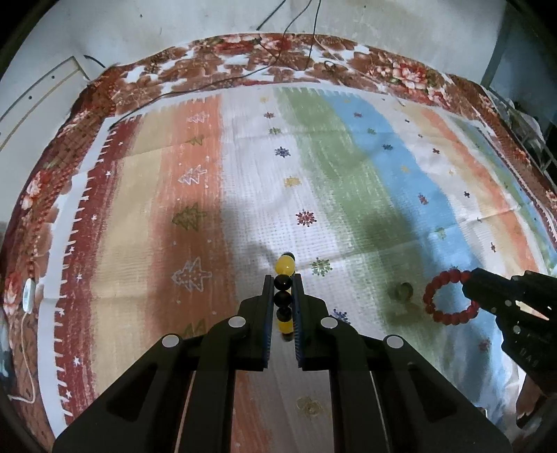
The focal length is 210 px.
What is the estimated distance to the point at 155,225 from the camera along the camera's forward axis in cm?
22.3

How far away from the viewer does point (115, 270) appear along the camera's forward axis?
0.189 metres

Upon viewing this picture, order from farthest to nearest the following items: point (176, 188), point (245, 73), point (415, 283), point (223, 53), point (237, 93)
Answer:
1. point (223, 53)
2. point (245, 73)
3. point (237, 93)
4. point (176, 188)
5. point (415, 283)

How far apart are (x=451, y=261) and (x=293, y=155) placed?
273 millimetres

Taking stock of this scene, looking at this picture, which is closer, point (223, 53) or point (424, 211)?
point (424, 211)

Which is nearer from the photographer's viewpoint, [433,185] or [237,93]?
[433,185]

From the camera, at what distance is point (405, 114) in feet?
1.395

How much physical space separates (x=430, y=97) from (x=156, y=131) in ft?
2.966

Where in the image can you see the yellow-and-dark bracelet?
[285, 277]

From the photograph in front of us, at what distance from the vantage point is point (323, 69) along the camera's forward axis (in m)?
0.518

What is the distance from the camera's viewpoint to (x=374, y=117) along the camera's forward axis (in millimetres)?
386

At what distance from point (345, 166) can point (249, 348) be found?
0.927 feet

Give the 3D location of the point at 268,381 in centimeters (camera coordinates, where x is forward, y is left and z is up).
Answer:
(15.2, 1.2, -13.1)

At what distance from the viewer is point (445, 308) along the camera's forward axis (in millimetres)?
190

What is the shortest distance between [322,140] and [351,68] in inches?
19.26

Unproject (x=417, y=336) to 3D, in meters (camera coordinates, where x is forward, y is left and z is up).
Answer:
(0.176, -0.146, -0.114)

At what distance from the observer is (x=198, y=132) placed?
31.4 cm

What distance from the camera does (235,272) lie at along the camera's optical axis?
20.4 centimetres
